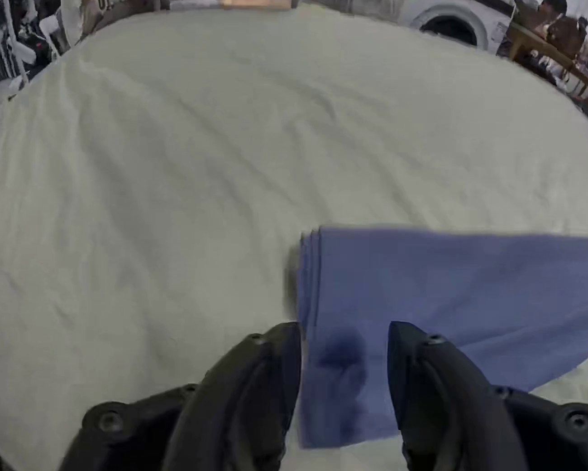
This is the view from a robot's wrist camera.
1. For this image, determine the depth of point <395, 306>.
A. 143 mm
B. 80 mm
A
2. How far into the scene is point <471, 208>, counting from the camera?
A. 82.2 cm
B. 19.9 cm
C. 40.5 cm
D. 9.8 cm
B
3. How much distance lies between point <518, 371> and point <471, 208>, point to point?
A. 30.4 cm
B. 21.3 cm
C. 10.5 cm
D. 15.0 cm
D
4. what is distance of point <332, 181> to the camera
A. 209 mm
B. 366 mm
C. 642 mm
A
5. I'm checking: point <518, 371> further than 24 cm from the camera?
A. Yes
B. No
B
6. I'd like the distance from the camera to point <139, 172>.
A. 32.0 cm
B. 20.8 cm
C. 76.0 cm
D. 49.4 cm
B
